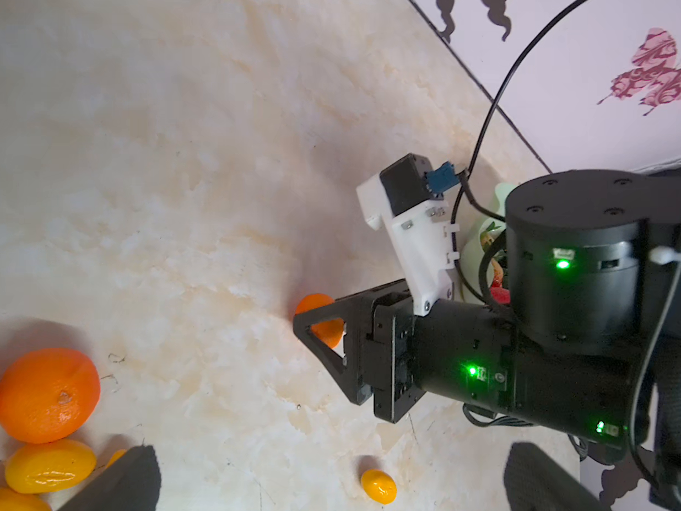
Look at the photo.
[request] From this vantage point, how far off is the round orange at (329, 331)?
[reply] 288 mm
[request] How much do the fingers need to go left or right to get in line with the round orange at (329, 331)?
[reply] right 3 mm
